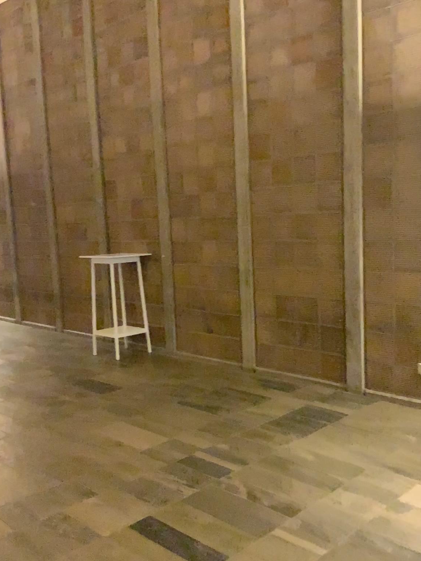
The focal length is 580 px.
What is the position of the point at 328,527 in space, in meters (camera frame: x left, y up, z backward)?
(-0.58, -1.22, -2.85)

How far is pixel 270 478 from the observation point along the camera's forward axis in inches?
135

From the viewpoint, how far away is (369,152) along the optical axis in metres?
4.67

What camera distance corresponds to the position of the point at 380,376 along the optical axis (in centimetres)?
482

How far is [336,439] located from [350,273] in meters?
1.52

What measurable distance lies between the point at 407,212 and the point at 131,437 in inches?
106

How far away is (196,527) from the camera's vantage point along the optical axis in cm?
291

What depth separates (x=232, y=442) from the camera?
399 centimetres

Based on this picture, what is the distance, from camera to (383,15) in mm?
4447

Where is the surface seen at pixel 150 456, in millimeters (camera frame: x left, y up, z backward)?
(394, -1150, -3805)

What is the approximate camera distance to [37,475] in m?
3.59

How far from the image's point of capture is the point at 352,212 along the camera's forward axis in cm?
481

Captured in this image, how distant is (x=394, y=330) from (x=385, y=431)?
0.94m

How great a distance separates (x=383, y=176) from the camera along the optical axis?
4610 mm

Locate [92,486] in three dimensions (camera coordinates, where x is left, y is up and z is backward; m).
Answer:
(0.69, -1.20, -3.41)
